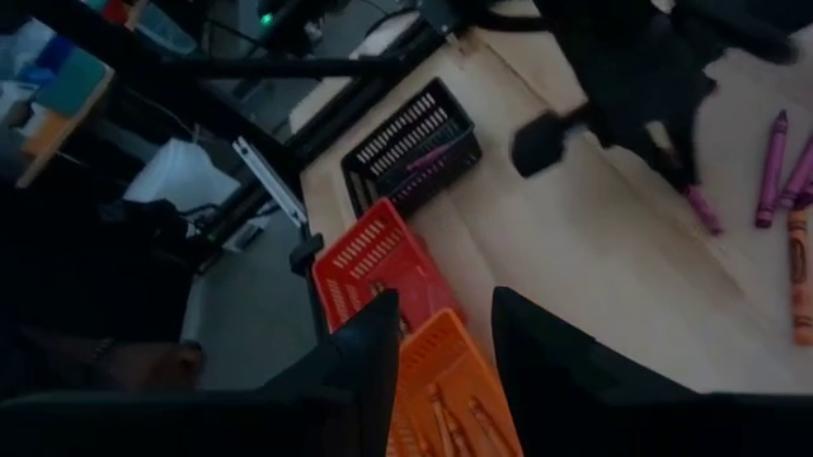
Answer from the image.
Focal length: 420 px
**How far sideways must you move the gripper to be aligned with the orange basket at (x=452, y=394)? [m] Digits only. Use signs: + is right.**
+0.026

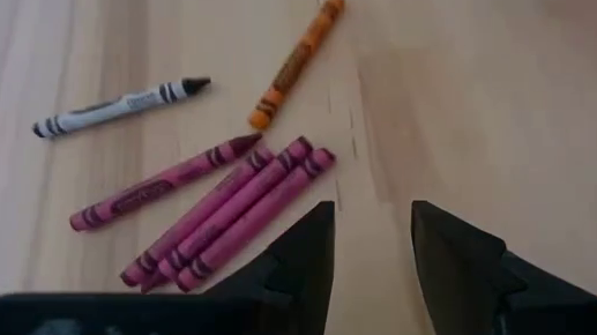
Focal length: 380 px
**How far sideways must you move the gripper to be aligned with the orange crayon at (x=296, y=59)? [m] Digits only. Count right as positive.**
-0.035

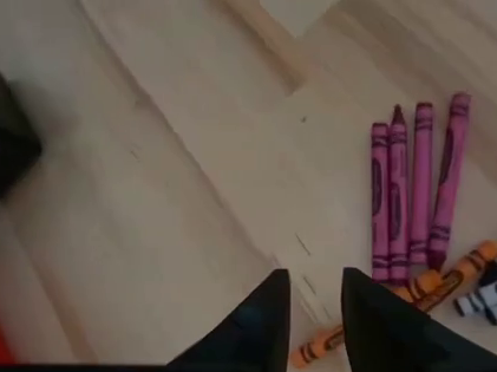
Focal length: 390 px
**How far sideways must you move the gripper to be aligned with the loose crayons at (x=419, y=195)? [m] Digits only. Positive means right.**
+0.058

